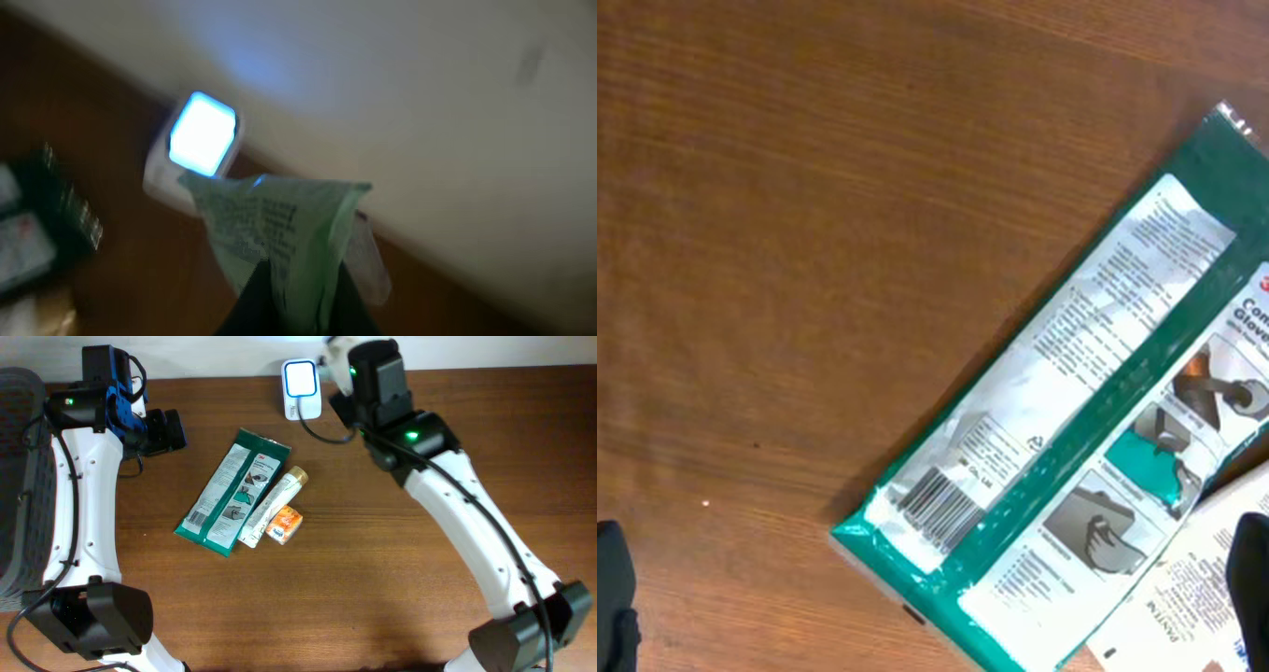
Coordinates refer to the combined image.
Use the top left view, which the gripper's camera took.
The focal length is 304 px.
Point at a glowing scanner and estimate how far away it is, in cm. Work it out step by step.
Location: (202, 140)
Edges: (165, 203), (220, 102)
Size in pixels = sqrt((220 - 165)^2 + (203 - 102)^2) = 115 px
Actual size ≈ 15.3 cm
Distance from the camera = focal length * actual size / size in pixels = 304 * 15.3 / 115 = 40.4 cm
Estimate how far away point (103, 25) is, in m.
0.428
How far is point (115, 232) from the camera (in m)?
0.357
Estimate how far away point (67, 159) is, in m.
0.371
